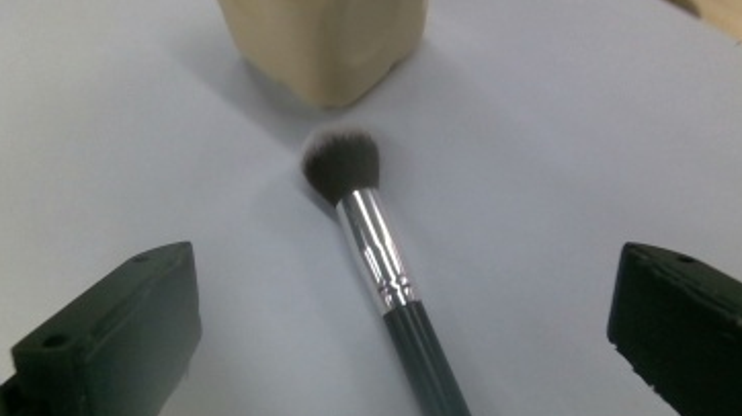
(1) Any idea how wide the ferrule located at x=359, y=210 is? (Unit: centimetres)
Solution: 1.5 cm.
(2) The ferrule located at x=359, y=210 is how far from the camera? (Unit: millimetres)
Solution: 182 mm.
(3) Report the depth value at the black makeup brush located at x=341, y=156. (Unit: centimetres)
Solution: 18.5 cm.
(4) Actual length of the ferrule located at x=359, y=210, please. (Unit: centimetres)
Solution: 5.0 cm.
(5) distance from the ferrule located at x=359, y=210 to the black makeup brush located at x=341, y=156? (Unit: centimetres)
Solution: 2.4 cm.
